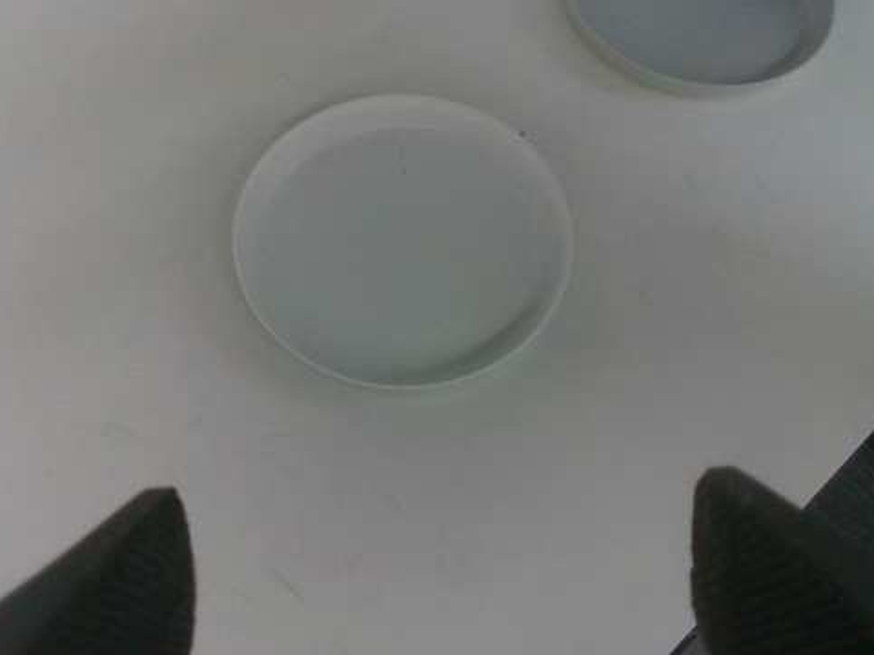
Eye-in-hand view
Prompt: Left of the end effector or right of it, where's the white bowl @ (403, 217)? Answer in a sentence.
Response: To grasp the white bowl @ (403, 217), the jaws have to slide left.

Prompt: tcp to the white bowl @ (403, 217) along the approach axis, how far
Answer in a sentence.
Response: Only counting the approach direction, the white bowl @ (403, 217) is forward of the fingertip plane by 37.5 centimeters.

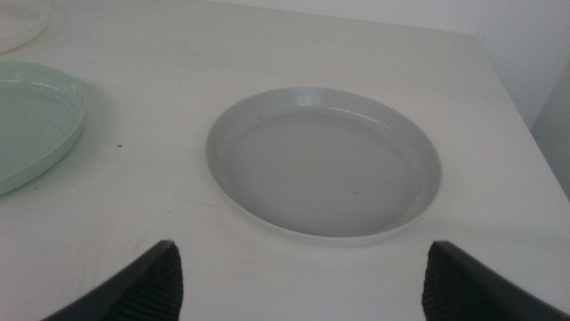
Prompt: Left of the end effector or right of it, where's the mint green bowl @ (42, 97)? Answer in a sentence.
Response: To grasp the mint green bowl @ (42, 97), the jaws have to slide left.

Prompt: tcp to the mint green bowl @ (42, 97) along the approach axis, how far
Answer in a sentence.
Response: Only counting the approach direction, the mint green bowl @ (42, 97) is forward of the fingertip plane by 26.4 centimeters.

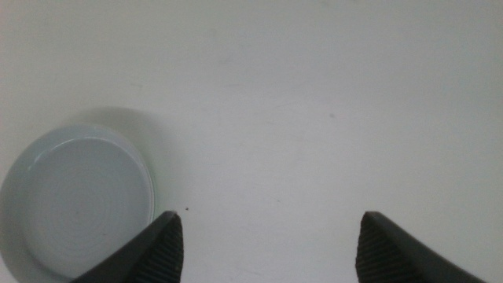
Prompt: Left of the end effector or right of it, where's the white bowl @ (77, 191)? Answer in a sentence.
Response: To grasp the white bowl @ (77, 191), the jaws have to slide left.

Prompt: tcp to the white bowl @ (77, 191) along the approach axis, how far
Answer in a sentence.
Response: Only counting the approach direction, the white bowl @ (77, 191) is forward of the fingertip plane by 25.3 centimeters.

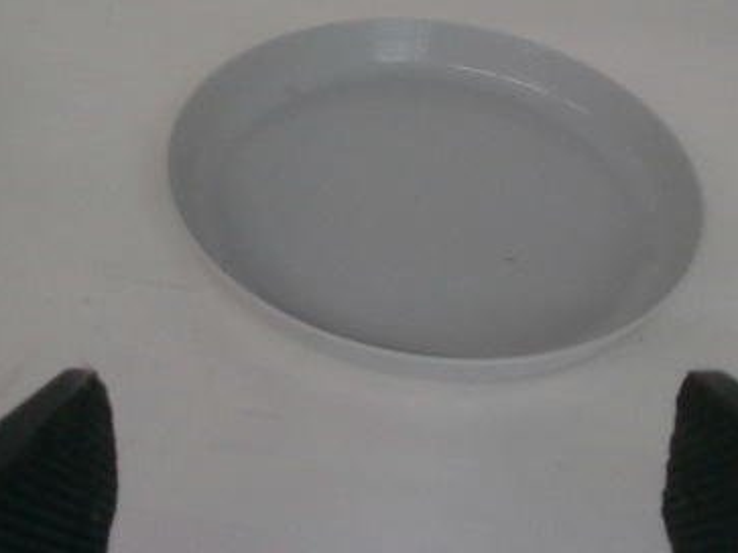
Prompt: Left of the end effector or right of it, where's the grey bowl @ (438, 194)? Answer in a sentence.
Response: To grasp the grey bowl @ (438, 194), the jaws have to slide right.

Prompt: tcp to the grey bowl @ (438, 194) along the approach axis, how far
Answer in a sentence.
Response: Only counting the approach direction, the grey bowl @ (438, 194) is forward of the fingertip plane by 20.8 centimeters.

